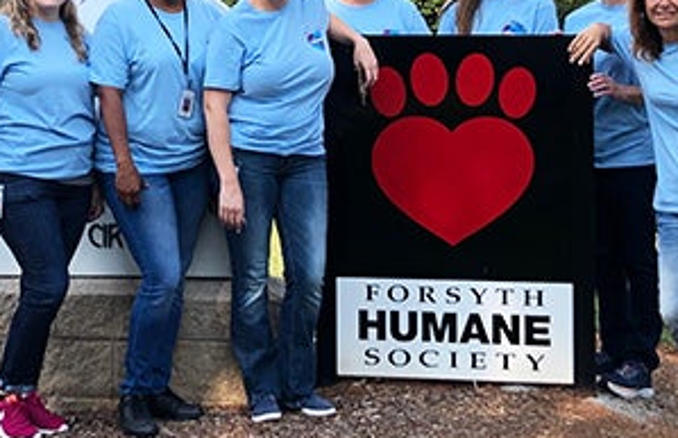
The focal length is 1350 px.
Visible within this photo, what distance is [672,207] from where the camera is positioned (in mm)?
4662

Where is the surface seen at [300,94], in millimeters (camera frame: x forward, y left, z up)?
(4592, 132, 427)

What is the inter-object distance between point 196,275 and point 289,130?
32.4 inches

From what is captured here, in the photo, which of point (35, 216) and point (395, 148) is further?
point (395, 148)

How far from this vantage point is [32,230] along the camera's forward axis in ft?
14.5

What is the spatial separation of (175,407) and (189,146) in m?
0.94

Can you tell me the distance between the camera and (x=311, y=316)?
16.0 feet

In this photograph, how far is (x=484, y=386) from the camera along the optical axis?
17.4 feet

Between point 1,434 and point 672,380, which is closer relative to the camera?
point 1,434

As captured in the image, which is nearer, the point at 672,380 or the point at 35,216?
the point at 35,216

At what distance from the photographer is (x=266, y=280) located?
4814mm

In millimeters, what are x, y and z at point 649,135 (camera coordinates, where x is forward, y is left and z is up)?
(5150, -1166, 320)

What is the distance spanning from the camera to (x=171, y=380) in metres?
4.96

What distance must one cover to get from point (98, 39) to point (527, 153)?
5.67ft

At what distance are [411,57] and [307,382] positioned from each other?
4.18 ft

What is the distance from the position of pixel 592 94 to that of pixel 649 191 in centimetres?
44

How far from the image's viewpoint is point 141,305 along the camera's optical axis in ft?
15.1

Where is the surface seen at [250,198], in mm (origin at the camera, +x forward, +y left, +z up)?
(4612, 304, 70)

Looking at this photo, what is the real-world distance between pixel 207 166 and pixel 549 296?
1442mm

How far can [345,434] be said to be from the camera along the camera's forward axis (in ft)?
15.2

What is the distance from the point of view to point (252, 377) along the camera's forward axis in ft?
15.8
